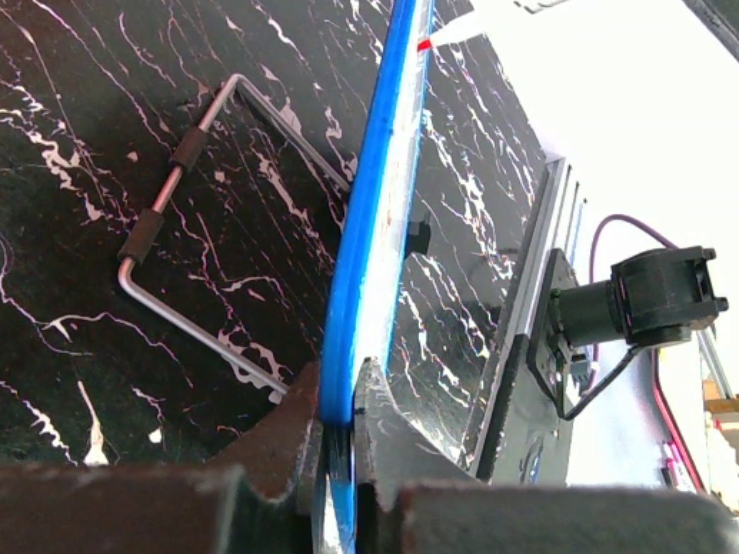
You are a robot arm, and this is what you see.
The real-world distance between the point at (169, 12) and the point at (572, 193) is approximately 619 mm.
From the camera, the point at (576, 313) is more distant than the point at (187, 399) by 332 mm.
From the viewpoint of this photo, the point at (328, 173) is 364 mm away.
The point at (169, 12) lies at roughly 293 mm from the camera.
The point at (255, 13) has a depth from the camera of 349 mm.
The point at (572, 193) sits 779 mm from the camera.
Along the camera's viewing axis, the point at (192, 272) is 260 mm out.
